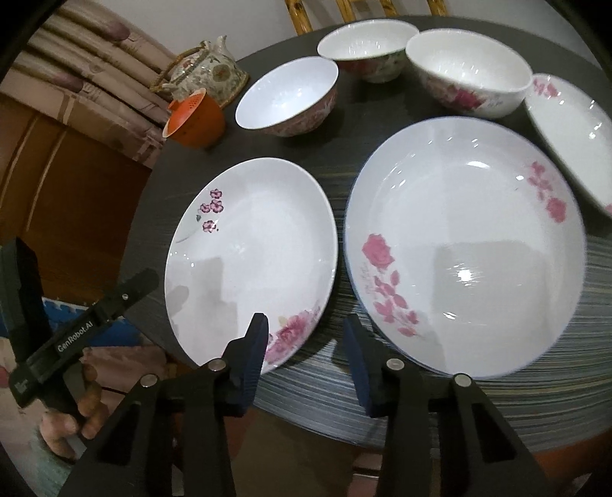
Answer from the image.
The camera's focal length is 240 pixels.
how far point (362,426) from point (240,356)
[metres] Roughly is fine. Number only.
0.12
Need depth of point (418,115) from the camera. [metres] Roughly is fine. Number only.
0.17
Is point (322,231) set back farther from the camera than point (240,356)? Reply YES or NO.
YES
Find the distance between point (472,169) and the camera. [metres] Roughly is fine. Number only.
0.13
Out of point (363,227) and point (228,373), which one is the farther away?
point (363,227)
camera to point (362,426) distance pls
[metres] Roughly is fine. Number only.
0.13
